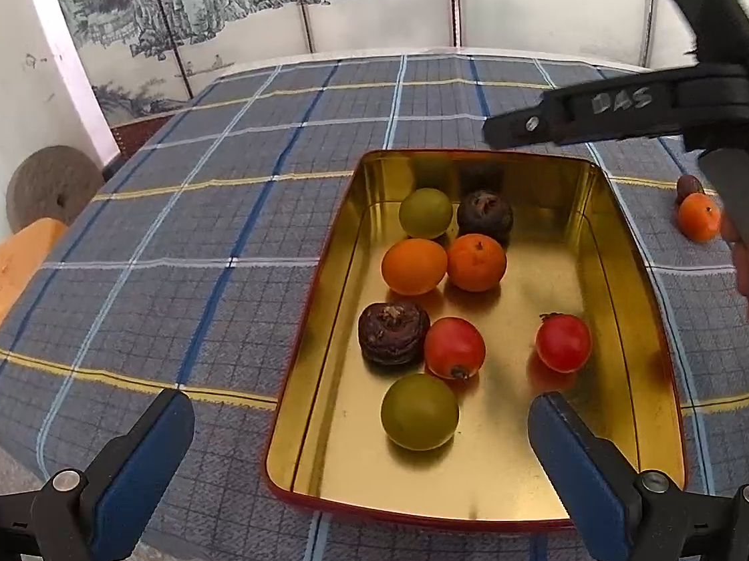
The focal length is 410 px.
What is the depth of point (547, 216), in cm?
29.1
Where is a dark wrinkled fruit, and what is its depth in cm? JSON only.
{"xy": [485, 217], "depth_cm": 26.8}
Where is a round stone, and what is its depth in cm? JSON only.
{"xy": [51, 187], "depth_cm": 122.3}
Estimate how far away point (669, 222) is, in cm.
27.0
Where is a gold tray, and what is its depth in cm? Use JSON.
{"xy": [635, 304], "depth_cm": 19.2}
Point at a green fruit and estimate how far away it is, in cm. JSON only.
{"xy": [419, 412], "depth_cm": 17.5}
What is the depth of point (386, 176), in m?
0.30
